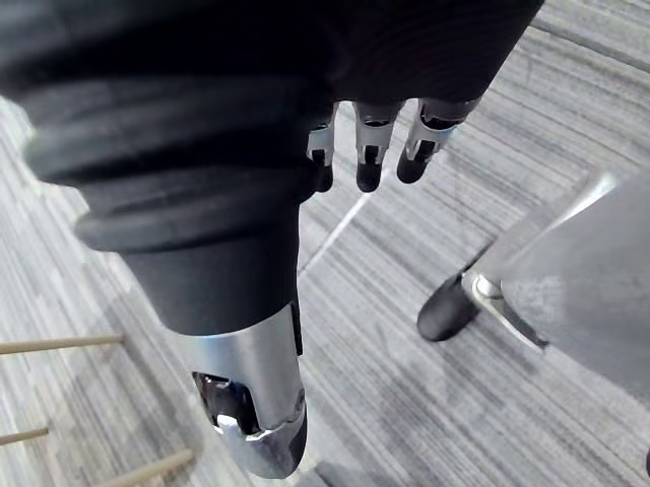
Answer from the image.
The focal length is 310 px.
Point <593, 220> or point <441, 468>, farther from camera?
point <441, 468>
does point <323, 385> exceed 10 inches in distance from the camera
yes
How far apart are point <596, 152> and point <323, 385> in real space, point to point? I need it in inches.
22.8
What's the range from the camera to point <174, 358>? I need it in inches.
28.7
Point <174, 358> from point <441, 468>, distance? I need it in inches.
23.4
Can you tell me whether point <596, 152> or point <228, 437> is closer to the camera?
point <228, 437>
